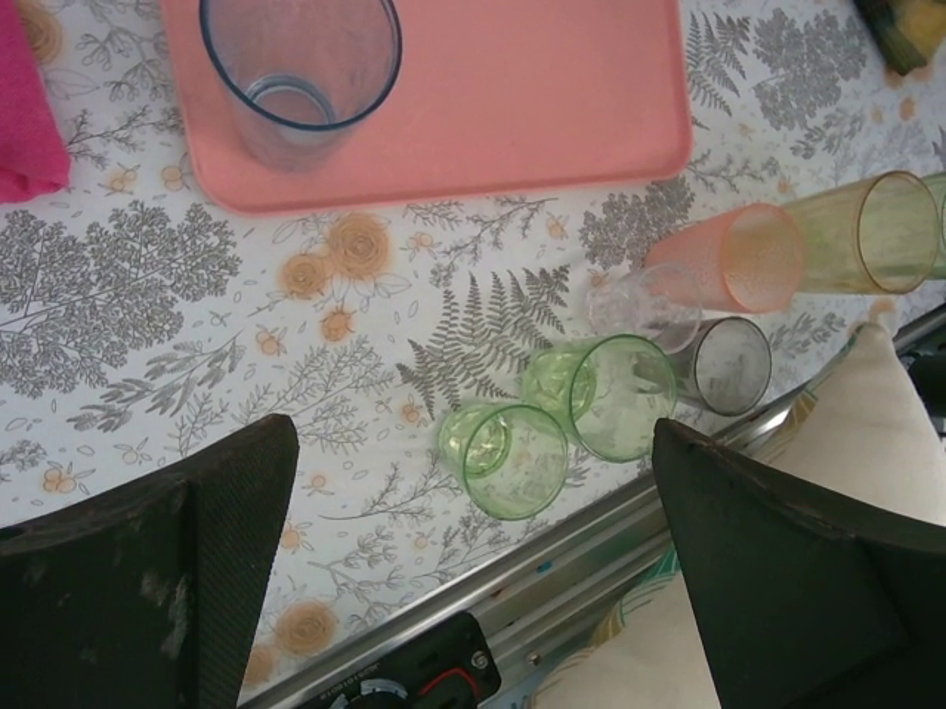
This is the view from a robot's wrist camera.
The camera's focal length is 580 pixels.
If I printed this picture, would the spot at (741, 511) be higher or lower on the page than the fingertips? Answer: lower
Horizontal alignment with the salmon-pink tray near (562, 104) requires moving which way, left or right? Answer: right
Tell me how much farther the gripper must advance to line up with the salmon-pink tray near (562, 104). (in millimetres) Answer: 352
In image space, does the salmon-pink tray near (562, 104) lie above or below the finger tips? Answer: above
